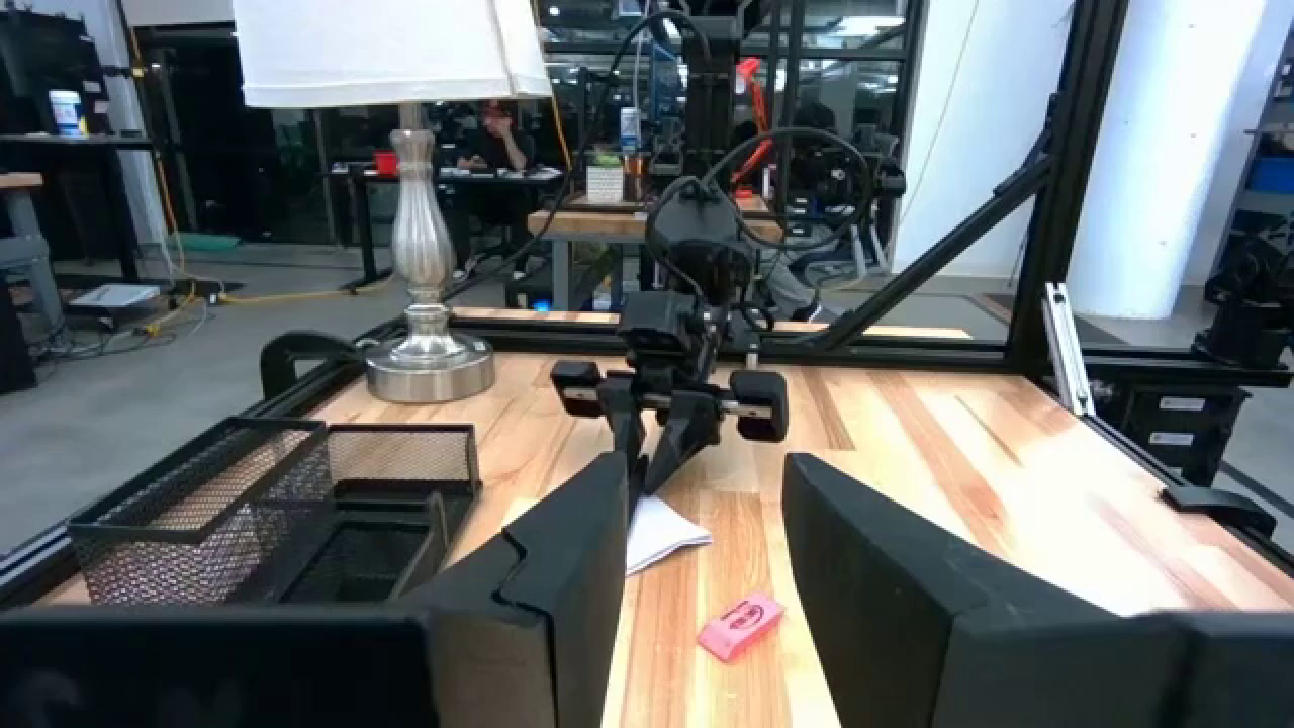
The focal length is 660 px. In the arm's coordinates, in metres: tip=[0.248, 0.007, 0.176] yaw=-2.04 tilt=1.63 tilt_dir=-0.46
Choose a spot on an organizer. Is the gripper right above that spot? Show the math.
Organizer: pixel (176, 538)
Going straight down, the gripper lands: below the image
Gap right in the image: about -0.189 m
Gap up in the image: about 0.118 m
Image right, in the arm's axes = (cos(yaw), sin(yaw)) = (cos(-2.04), sin(-2.04)) = (-0.452, -0.892)
Image up, in the arm's axes = (-sin(yaw), cos(yaw)) = (0.892, -0.452)
Move = gap right * image right + gap up * image up = -0.189 * (-0.452, -0.892) + 0.118 * (0.892, -0.452) = (0.191, 0.115) m
Target = tip + move = (0.248, 0.007) + (0.191, 0.115) = (0.439, 0.122) m
Distance to move = sqrt(0.191^2 + 0.115^2) = 0.223 m
Lined up (within 0.02 m)? 0.223 >= 0.02, so no
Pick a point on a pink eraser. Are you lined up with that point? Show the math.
Pink eraser: pixel (734, 629)
Going straight down, the gripper lands: below the image
Gap right in the image: about 0.037 m
Gap up in the image: about 0.186 m
Image right, in the arm's axes = (cos(yaw), sin(yaw)) = (cos(-2.04), sin(-2.04)) = (-0.452, -0.892)
Image up, in the arm's axes = (-sin(yaw), cos(yaw)) = (0.892, -0.452)
Move = gap right * image right + gap up * image up = 0.037 * (-0.452, -0.892) + 0.186 * (0.892, -0.452) = (0.149, -0.117) m
Target = tip + move = (0.248, 0.007) + (0.149, -0.117) = (0.397, -0.110) m
Distance to move = sqrt(0.149^2 + (-0.117)^2) = 0.189 m
Lined up (within 0.02 m)? 0.189 >= 0.02, so no
